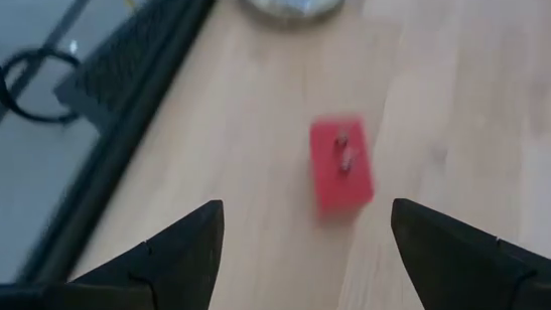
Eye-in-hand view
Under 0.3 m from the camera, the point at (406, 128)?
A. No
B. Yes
B.

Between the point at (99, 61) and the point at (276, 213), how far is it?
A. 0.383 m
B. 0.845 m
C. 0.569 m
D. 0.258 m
C.

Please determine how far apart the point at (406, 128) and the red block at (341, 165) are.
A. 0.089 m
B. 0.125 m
A.

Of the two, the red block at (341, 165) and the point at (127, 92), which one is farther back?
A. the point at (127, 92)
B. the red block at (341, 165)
A.

